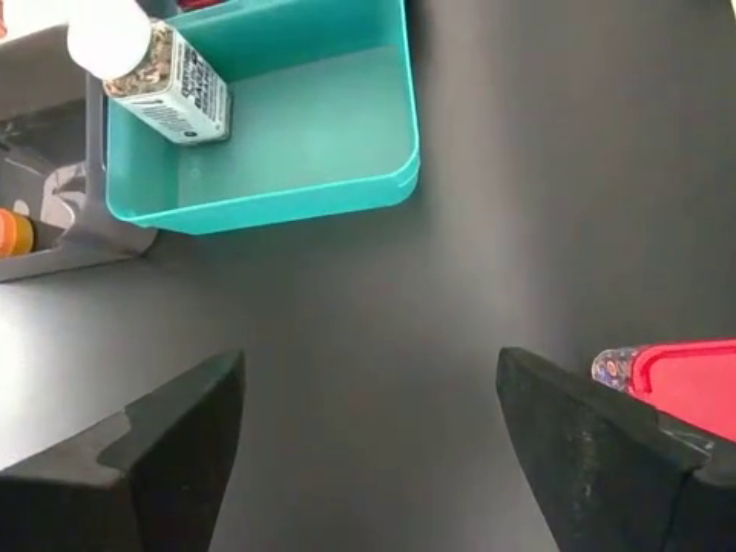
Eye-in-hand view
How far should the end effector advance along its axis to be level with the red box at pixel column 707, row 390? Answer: about 64 millimeters
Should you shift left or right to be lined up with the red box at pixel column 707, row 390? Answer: right
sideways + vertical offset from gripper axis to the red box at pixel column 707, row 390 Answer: 133 millimeters to the right; 47 millimeters down
